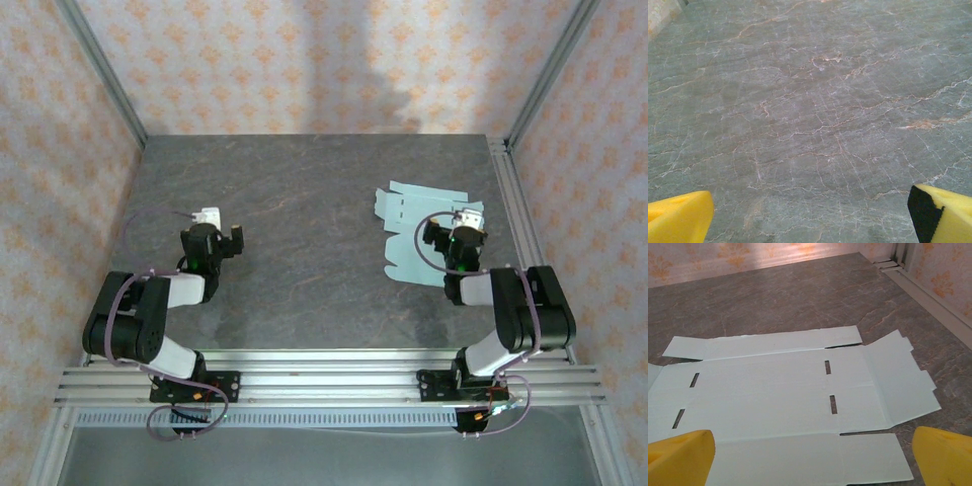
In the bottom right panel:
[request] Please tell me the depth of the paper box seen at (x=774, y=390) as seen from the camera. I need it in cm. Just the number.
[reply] 19.9
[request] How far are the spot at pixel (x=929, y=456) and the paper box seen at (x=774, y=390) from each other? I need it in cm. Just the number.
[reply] 14.6
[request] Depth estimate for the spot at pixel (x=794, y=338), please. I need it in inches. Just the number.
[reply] 9.8
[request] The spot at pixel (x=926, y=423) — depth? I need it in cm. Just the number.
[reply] 16.4
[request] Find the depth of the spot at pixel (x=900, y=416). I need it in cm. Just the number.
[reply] 17.0
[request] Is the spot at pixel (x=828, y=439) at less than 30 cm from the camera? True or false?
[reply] true
